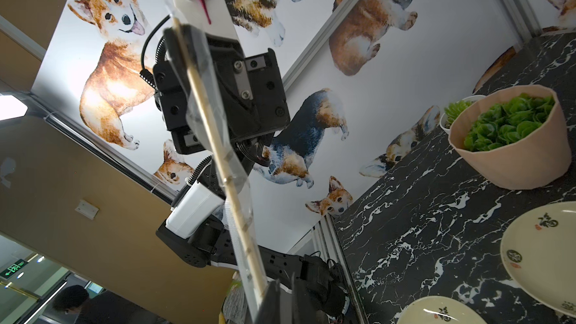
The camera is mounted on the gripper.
<question>Which side should I shove the potted plant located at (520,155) from, right or left, so it slides out of the frame across the more distant side edge?</question>
<answer>right</answer>
<question>Would a sideways shift to the camera's left take the gripper away from or toward the potted plant?</question>
<answer>away from</answer>
